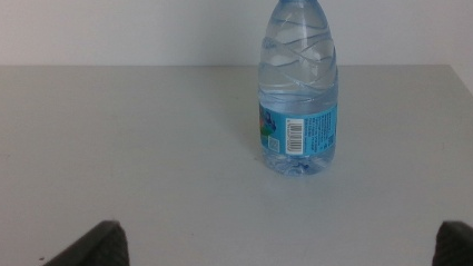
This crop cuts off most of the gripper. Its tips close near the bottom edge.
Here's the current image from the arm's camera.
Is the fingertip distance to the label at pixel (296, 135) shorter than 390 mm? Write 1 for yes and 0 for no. 1
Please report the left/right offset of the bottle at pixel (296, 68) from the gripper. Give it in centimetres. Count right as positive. 2.3
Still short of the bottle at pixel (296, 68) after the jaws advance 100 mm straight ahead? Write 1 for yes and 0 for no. 1
